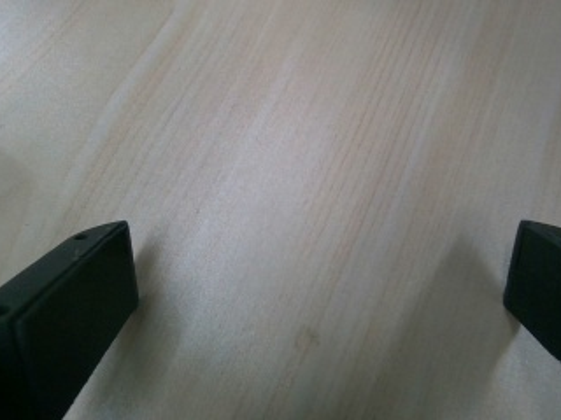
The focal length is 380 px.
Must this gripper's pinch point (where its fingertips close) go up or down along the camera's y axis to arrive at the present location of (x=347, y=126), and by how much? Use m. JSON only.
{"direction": "up", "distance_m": 0.032}

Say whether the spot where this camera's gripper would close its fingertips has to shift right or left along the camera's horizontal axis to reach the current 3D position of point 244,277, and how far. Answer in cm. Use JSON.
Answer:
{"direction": "left", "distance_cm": 1.9}

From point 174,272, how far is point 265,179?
3.5 cm

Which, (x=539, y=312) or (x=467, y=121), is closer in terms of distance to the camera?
(x=539, y=312)

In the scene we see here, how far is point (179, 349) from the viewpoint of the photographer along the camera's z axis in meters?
0.092

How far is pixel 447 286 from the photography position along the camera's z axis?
9.7 cm

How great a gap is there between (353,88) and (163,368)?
0.093 metres

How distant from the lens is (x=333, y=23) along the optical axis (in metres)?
0.123

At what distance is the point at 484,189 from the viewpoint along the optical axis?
0.105m

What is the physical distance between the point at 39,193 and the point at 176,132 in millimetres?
41

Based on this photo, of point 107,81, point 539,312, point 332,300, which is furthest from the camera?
point 107,81

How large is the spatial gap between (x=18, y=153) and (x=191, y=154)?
5.0 cm

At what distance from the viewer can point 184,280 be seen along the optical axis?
0.319ft

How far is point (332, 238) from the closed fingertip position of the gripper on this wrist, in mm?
13

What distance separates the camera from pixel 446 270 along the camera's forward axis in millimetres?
98

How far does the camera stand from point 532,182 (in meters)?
0.106

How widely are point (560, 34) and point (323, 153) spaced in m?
0.090

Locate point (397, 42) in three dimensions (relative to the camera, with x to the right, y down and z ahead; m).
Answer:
(0.037, -0.053, 0.121)

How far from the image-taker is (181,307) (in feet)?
0.312

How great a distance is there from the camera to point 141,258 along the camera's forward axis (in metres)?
0.099

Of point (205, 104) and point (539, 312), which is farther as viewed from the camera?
point (205, 104)

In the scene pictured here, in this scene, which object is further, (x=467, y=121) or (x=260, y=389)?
(x=467, y=121)

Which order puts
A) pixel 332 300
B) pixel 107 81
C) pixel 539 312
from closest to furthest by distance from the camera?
pixel 539 312, pixel 332 300, pixel 107 81

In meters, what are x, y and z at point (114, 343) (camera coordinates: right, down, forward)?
(-0.040, 0.033, 0.092)

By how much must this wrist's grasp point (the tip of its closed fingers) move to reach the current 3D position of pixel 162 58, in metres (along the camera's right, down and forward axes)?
(-0.047, -0.055, 0.005)

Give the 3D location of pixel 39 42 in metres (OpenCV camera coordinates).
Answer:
(-0.077, -0.053, 0.121)

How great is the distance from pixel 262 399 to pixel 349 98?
86 millimetres
